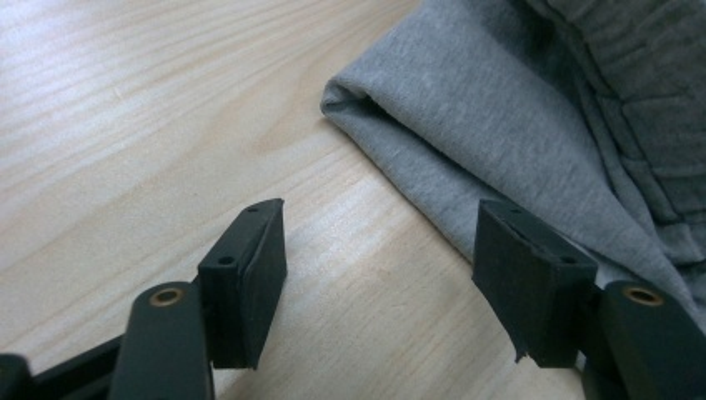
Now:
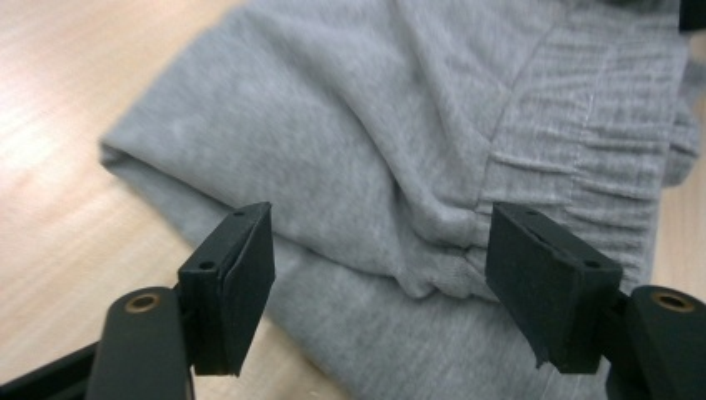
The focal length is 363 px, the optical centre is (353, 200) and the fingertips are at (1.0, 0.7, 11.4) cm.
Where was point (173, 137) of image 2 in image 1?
[425, 87]
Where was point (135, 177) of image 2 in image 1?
[358, 124]
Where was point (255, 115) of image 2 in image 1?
[511, 80]
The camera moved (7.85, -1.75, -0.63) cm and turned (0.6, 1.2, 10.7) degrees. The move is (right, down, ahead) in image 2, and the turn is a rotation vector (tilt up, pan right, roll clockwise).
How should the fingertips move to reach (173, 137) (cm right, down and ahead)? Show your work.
Match in image 1: (425, 87)
Lens distortion: small
With the camera's turn undone = (425, 87) rotated by (-0.6, -1.2, -10.7) degrees = (395, 81)
Disparity in x = 395 - 173 = 222 px
Pixels from centre = 395 - 353 = 42 px
Depth = (focal length * move right - pixels from centre * move ahead) / disparity = (363 * 7.85 - 42 * (-0.63)) / 222 = (2849.55 - (-26.46)) / 222 = 2876.01 / 222 = 13.0 cm
Right of the camera = (x - centre x) * depth / focal length = (173 - 353) * 13.0 / 363 = -6.4 cm
Down from the camera = (y - centre y) * depth / focal length = (137 - 200) * 13.0 / 363 = -2.3 cm
Offset = (right, down, depth) - fingertips = (-6.4, -2.3, 13.0) - (1.0, 0.7, 11.4) = (-7.4, -3.0, 1.6) cm
Would the fingertips close on that exact spot? no
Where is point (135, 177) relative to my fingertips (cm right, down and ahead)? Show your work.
Match in image 1: (358, 124)
Lens distortion: small
With the camera's turn undone = (358, 124) rotated by (-0.6, -1.2, -10.7) degrees = (337, 129)
Disparity in x = 337 - 135 = 202 px
Pixels from centre = 337 - 353 = -16 px
Depth = (focal length * move right - pixels from centre * move ahead) / disparity = (363 * 7.85 - (-16) * (-0.63)) / 202 = (2849.55 - 10.08) / 202 = 2839.47 / 202 = 14.1 cm
Right of the camera = (x - centre x) * depth / focal length = (135 - 353) * 14.1 / 363 = -8.5 cm
Down from the camera = (y - centre y) * depth / focal length = (177 - 200) * 14.1 / 363 = -0.9 cm
Offset = (right, down, depth) - fingertips = (-8.5, -0.9, 14.1) - (1.0, 0.7, 11.4) = (-9.5, -1.6, 2.7) cm
Would the fingertips close on that exact spot? no
